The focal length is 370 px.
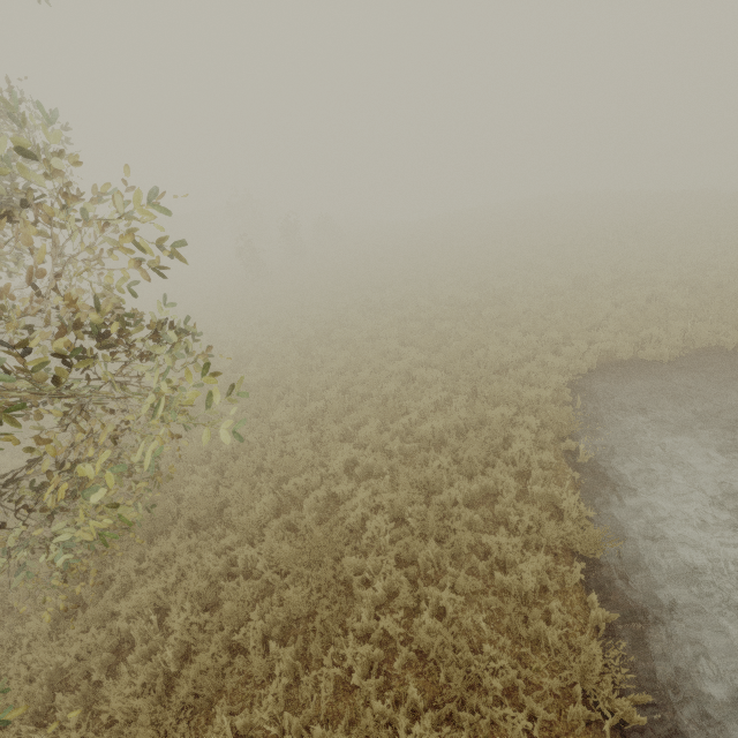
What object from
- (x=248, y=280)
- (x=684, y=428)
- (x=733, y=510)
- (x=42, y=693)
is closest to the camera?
(x=42, y=693)

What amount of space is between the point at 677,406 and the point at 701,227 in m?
16.8

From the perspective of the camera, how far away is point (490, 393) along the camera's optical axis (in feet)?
30.0

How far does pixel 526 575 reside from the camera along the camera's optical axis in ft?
16.8

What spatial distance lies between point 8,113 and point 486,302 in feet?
47.3

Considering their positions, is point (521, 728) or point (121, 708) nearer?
point (521, 728)

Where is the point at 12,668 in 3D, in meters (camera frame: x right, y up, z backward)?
(-5.10, -4.28, -5.27)

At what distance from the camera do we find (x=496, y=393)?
887cm

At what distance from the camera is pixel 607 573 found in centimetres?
544

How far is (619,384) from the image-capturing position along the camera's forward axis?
30.7 feet

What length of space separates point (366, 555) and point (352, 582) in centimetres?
53

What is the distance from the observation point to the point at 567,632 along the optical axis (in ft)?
15.9

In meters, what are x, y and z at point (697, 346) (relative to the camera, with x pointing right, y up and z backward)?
(8.99, 0.62, -10.11)

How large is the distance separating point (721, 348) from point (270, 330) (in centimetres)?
1572

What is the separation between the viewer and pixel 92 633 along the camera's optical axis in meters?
5.99

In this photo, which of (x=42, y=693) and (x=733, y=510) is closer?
(x=42, y=693)

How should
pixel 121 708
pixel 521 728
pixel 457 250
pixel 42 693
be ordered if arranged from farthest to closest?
1. pixel 457 250
2. pixel 42 693
3. pixel 121 708
4. pixel 521 728

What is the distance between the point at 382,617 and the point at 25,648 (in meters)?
5.93

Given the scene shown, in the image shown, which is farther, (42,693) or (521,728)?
(42,693)

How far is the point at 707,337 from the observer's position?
32.5 feet

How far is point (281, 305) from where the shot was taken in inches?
775
